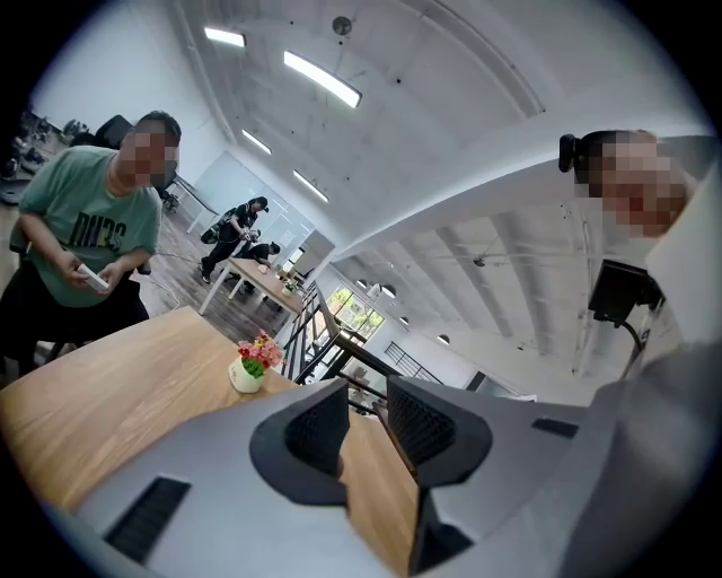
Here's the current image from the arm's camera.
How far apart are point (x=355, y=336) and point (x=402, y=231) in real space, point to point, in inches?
203.6 in
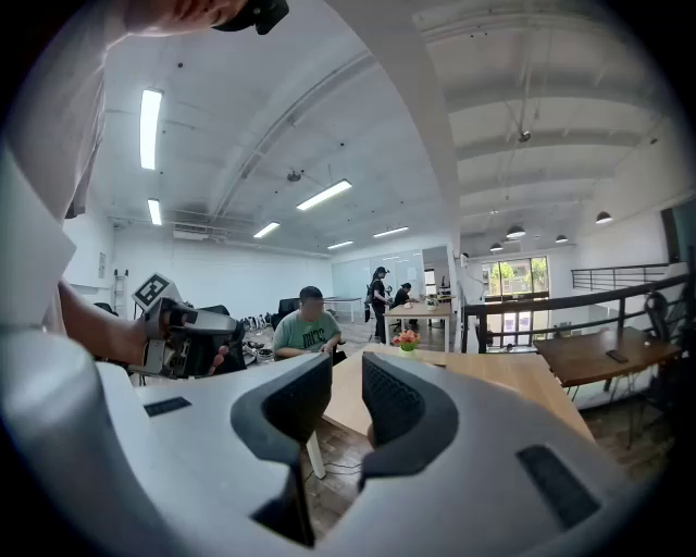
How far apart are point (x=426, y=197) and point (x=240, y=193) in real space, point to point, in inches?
194.1 in
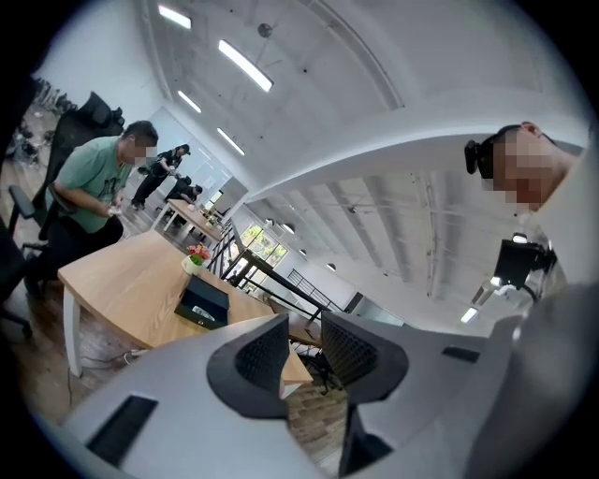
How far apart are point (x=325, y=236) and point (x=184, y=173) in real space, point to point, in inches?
257.5 in
